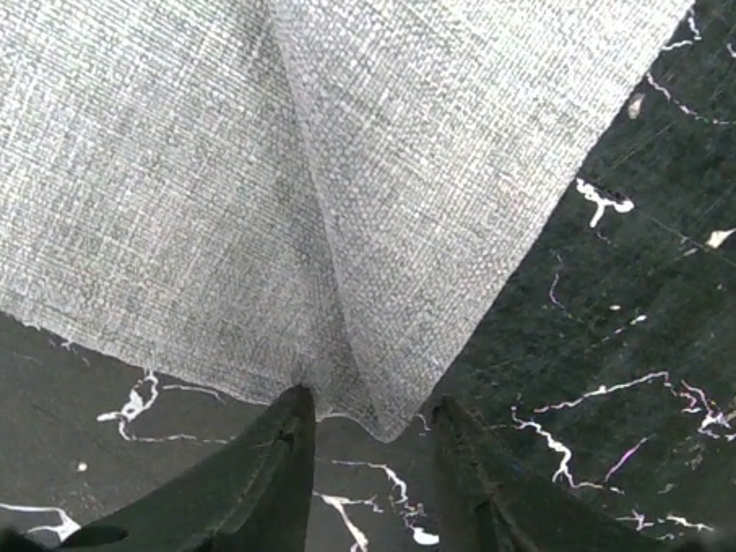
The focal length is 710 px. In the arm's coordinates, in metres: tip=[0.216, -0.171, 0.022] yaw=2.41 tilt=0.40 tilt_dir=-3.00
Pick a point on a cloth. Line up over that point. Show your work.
Cloth: pixel (213, 138)
Spot straight below the gripper: (365, 394)
Gap right in the picture: about -0.025 m
Gap up in the picture: about 0.058 m
Picture right, in the arm's axes = (cos(yaw), sin(yaw)) = (cos(2.41), sin(2.41)) = (-0.744, 0.668)
Picture up, in the arm's axes = (-sin(yaw), cos(yaw)) = (-0.668, -0.744)
Move = gap right * picture right + gap up * picture up = -0.025 * (-0.744, 0.668) + 0.058 * (-0.668, -0.744) = (-0.020, -0.060) m
Target = tip + move = (0.216, -0.171) + (-0.020, -0.060) = (0.196, -0.231) m
Length of the move = sqrt((-0.020)^2 + (-0.060)^2) = 0.063 m
Already lined up (within 0.02 m)? 0.063 >= 0.02, so no
